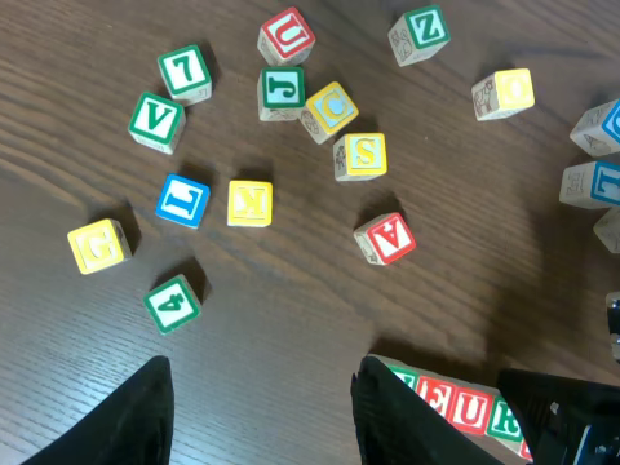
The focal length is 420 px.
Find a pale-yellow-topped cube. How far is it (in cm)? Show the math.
Position in the image: (249, 194)
Endpoints: (249, 181), (249, 226)
Apparent size = 226 - 181 = 45 px
Actual size ≈ 3.1 cm
Depth = focal length · actual size / apparent size = 420 · 3.1 / 45 = 28.9 cm
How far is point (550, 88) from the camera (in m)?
0.354
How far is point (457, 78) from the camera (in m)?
0.345
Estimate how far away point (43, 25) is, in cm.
31.1
